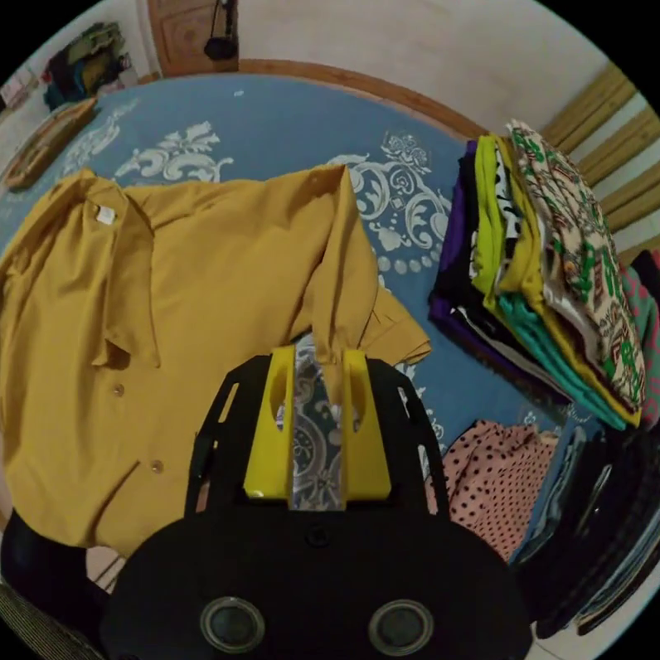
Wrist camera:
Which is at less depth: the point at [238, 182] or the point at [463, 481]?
the point at [463, 481]
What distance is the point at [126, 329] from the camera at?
23.8 cm
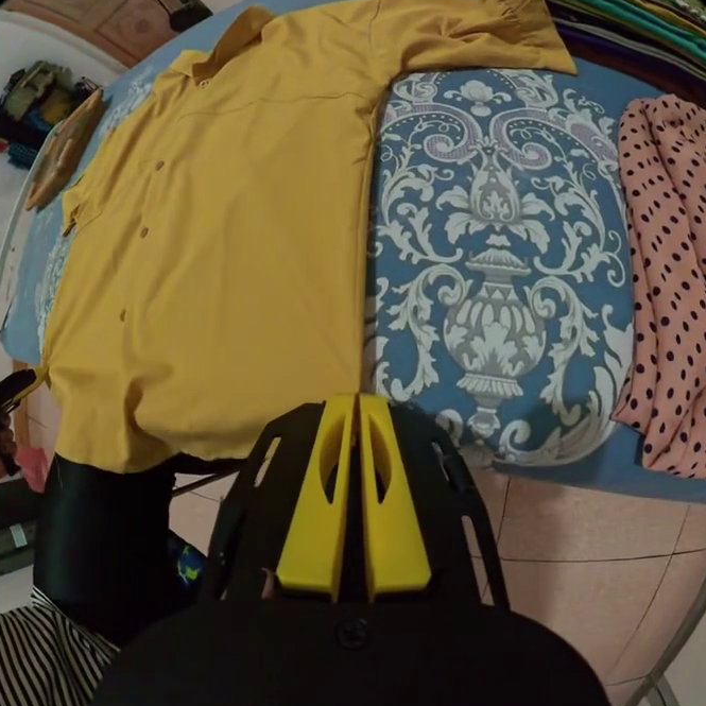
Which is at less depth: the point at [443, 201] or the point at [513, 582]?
the point at [443, 201]
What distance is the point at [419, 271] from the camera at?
28.9 cm
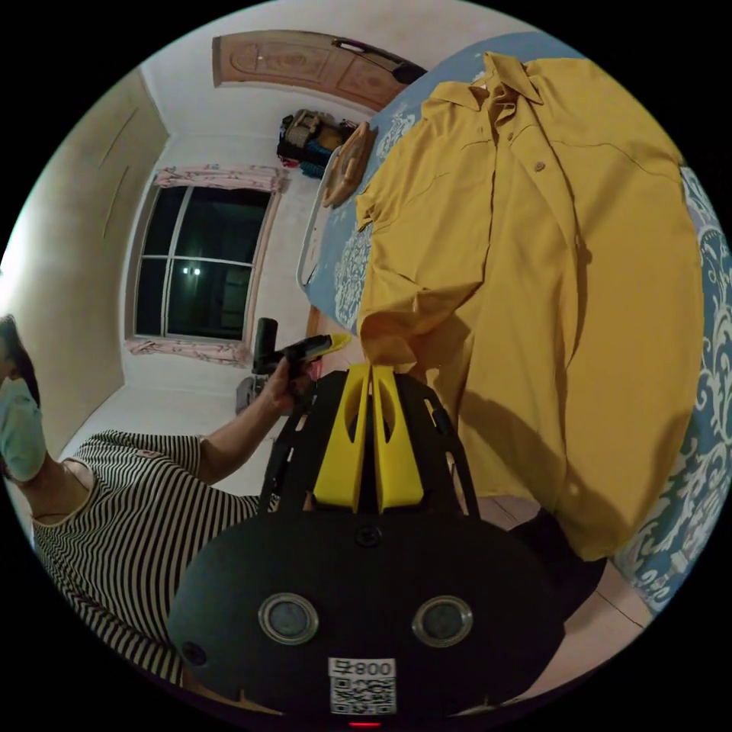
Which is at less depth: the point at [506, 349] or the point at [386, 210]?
the point at [506, 349]
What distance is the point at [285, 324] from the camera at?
414.6 cm
